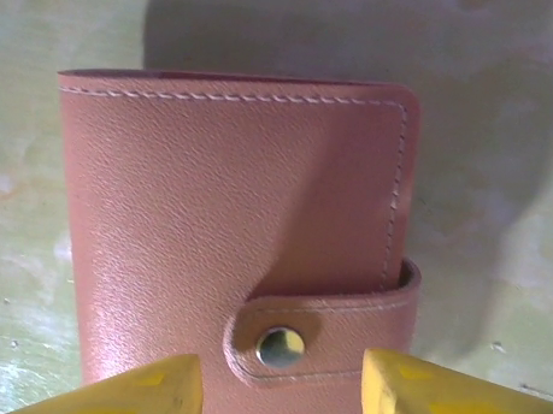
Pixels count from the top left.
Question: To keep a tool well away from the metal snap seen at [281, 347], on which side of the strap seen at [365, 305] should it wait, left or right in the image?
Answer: right

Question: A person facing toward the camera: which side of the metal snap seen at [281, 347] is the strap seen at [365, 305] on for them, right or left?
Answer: left

